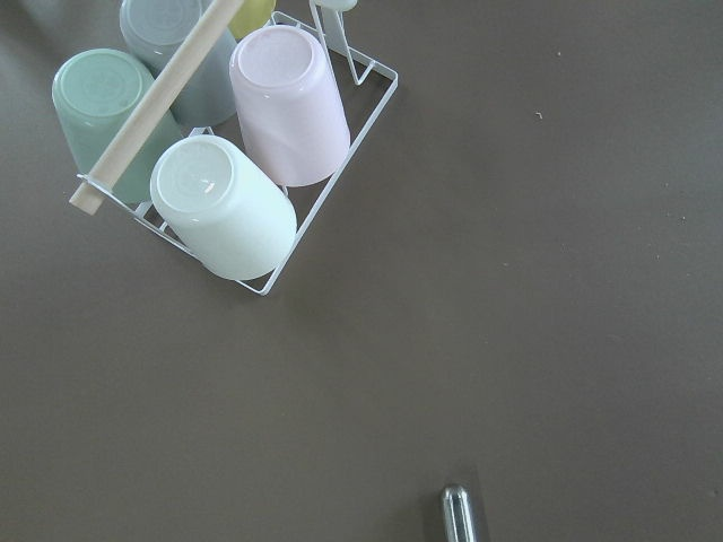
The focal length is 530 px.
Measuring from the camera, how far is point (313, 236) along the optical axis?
1.471ft

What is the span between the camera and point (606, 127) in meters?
0.46

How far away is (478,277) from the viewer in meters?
0.44

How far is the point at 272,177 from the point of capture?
36.1 cm

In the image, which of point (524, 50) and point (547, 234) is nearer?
point (547, 234)

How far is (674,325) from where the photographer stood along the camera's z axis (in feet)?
1.40

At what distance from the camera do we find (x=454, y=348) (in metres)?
0.43

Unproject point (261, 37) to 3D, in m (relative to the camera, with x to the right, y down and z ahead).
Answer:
(-0.059, -0.138, 0.308)

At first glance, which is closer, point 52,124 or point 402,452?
point 402,452

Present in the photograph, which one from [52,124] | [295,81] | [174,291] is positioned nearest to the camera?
[295,81]

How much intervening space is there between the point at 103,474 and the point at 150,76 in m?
0.31

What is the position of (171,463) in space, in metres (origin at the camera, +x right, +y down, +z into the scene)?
(-0.152, 0.151, 0.418)

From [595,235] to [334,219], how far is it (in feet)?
0.72

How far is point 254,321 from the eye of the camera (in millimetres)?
437

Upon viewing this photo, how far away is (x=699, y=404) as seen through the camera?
1.358 feet

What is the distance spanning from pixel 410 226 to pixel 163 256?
21.3 cm

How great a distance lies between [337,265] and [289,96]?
0.17m

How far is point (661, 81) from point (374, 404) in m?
0.38

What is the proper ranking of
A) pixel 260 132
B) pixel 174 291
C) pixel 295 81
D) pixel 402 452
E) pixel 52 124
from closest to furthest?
pixel 295 81 < pixel 260 132 < pixel 402 452 < pixel 174 291 < pixel 52 124

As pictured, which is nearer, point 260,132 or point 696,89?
point 260,132

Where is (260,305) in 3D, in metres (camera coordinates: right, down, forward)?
(-0.085, 0.026, 0.439)

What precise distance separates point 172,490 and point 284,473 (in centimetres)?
8.9

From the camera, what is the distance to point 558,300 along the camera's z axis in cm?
43.3
